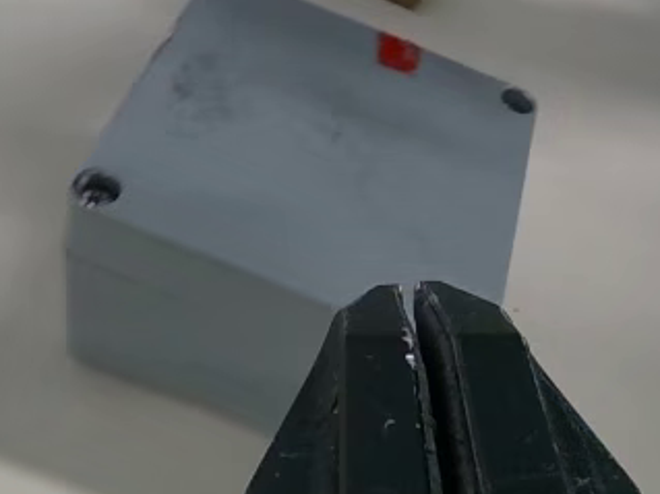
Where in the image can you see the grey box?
(187, 323)

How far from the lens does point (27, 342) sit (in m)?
0.153

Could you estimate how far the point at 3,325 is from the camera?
0.153 meters

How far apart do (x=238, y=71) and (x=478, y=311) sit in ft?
0.256

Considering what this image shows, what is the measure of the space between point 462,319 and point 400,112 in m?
0.076

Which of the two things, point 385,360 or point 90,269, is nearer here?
point 385,360

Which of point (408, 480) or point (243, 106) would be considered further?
point (243, 106)

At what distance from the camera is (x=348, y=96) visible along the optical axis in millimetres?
149

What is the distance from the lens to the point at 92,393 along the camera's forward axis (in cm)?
15.1

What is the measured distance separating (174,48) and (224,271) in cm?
4.6

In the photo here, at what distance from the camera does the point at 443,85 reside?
15.8 cm

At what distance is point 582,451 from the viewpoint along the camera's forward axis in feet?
0.217

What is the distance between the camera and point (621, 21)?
28.1 cm

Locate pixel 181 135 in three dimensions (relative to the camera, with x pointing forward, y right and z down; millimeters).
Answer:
(133, -24, -18)

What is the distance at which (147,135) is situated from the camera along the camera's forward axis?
131 mm

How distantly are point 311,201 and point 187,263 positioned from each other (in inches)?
0.89

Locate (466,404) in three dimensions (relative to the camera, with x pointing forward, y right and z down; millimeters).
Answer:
(68, 11, 13)
